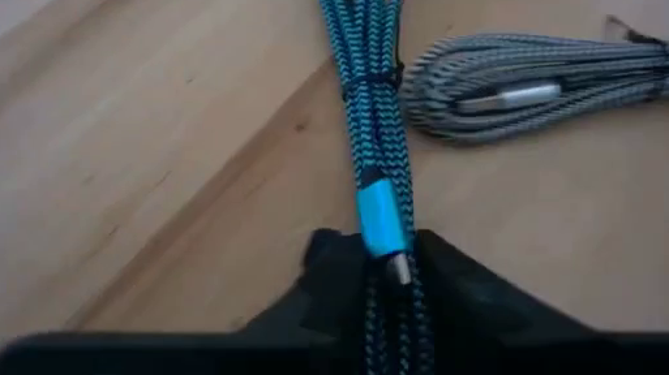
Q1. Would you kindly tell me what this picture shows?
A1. It shows a blue-and-black braided cable with a bright blue connector at the dark gripper, next to a grey braided cable with a silver connector, on a light wooden surface.

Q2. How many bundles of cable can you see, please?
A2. Two bundles.

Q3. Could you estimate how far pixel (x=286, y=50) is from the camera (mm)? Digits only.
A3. 132

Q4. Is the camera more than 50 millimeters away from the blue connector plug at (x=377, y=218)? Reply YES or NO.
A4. YES

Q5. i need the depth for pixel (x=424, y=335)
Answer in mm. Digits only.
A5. 88

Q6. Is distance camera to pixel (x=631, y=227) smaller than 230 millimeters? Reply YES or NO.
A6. YES

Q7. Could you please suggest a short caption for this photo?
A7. Blue and grey braided cables bundled on a wooden surface.

